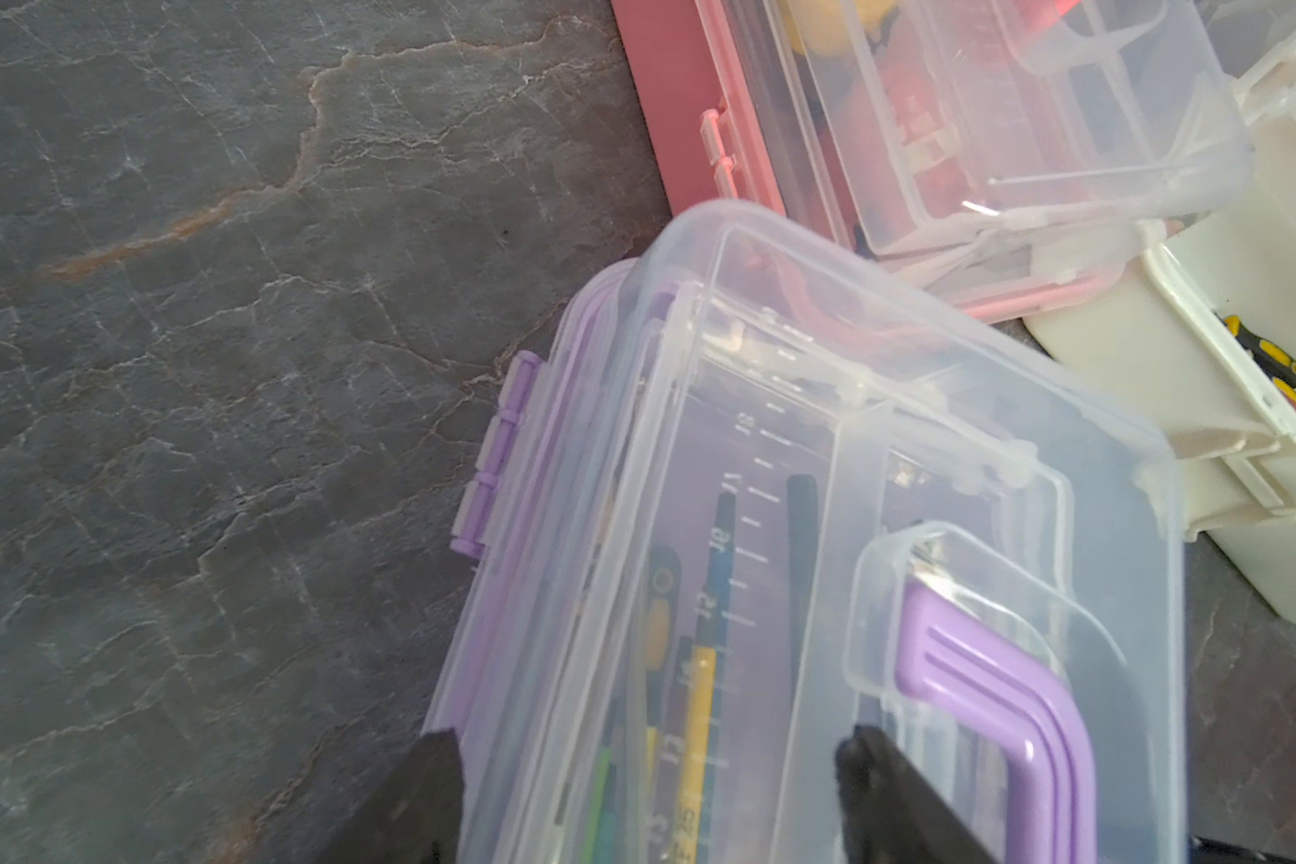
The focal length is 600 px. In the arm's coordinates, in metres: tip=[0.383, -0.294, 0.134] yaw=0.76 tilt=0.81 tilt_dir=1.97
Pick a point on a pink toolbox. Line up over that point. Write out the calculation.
Pink toolbox: at (966, 101)
Where the gripper would land: (515, 681)
Offset right in the image ≈ 0.101 m
Offset up in the image ≈ 0.151 m
Image right, in the arm's axes = (cos(yaw), sin(yaw)) = (cos(0.76), sin(0.76)) = (0.725, 0.689)
Image up, in the arm's axes = (-sin(yaw), cos(yaw)) = (-0.689, 0.725)
Move = offset right × image right + offset up × image up = 0.101 × (0.725, 0.689) + 0.151 × (-0.689, 0.725) = (-0.031, 0.179) m
Goal = tip + move = (0.383, -0.294) + (-0.031, 0.179) = (0.352, -0.115) m
Distance to move = √((-0.031)² + 0.179²) = 0.182 m
Lined up before the move (within 0.02 m)? 0.182 ≥ 0.02, so no
